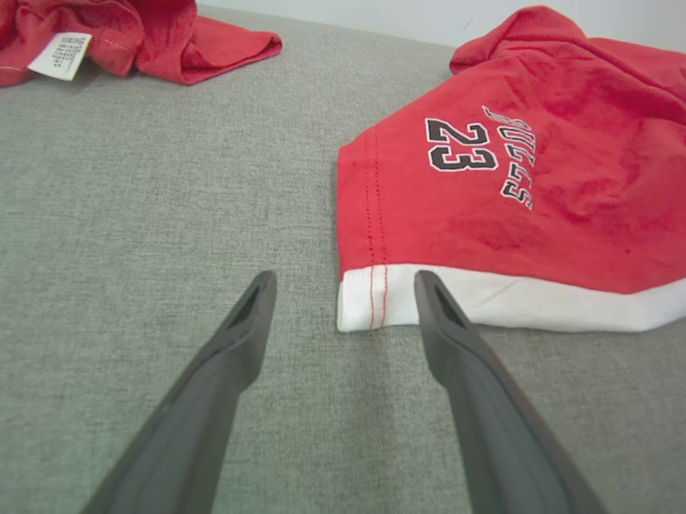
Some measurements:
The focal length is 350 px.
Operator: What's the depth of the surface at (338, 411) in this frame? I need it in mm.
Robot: around 102mm
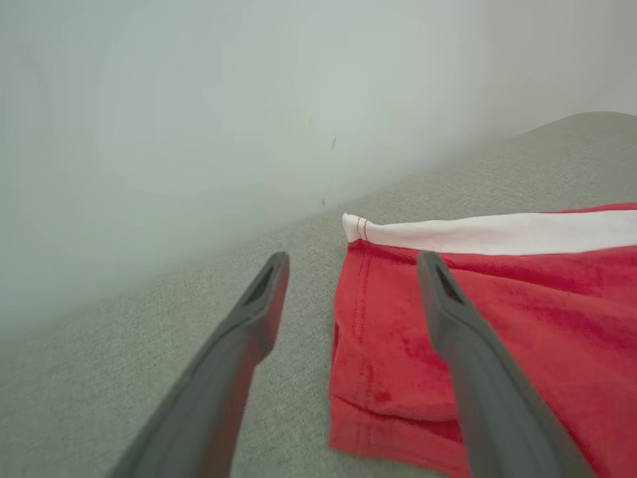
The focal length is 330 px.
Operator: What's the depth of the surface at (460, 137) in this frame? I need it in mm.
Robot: around 532mm
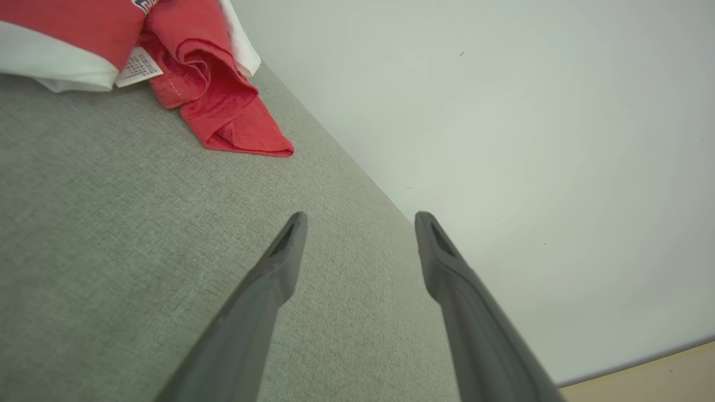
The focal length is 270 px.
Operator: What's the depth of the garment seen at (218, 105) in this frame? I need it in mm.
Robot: around 186mm
